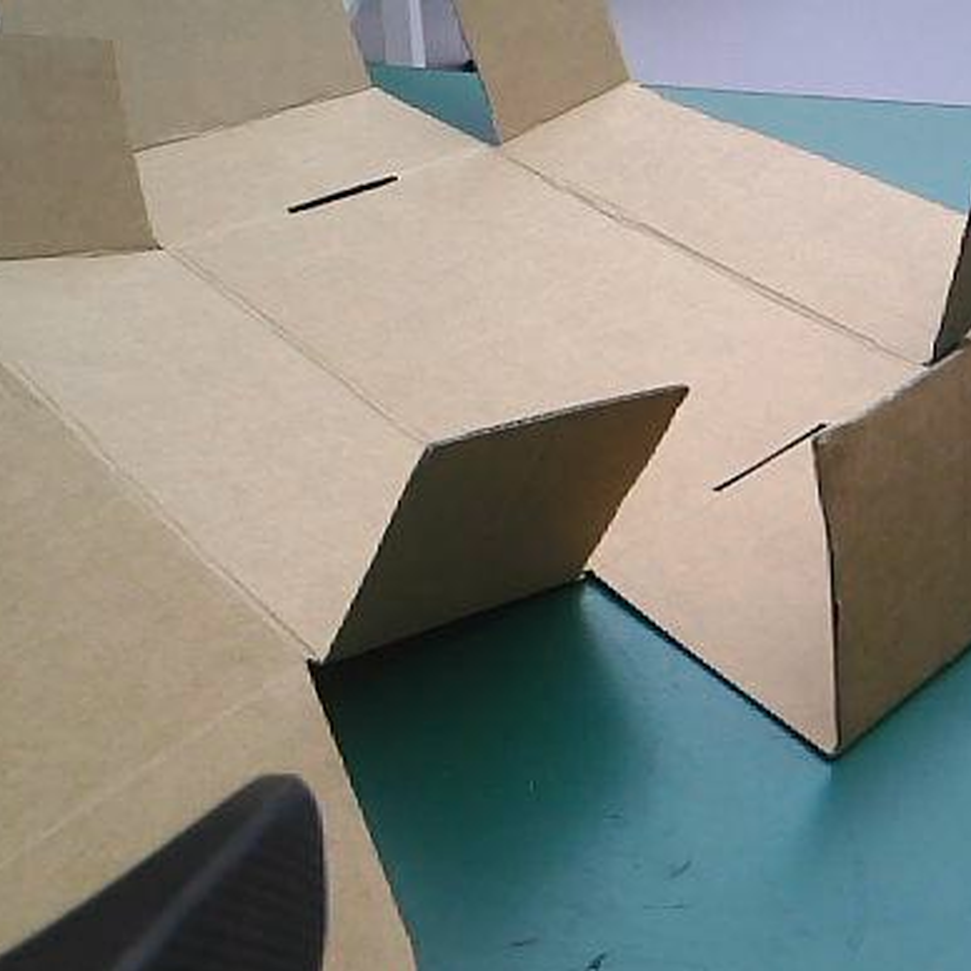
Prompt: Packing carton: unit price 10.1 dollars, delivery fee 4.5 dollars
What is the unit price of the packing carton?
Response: The packing carton's unit price is 10.1 dollars.

Prompt: Advance the TCP 80 cm along its approach direction: would it remain short of the box @ column 366, row 329?
Response: no

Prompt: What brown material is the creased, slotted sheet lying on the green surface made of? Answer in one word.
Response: Cardboard

Prompt: Which way is the box @ column 366, row 329, left or right of the gripper jaws? Use a full sentence.
Response: To reach the box @ column 366, row 329, the hand has to go left.

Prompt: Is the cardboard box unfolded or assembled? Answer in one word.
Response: Unfolded

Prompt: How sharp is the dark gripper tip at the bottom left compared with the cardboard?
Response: Slightly blurrier

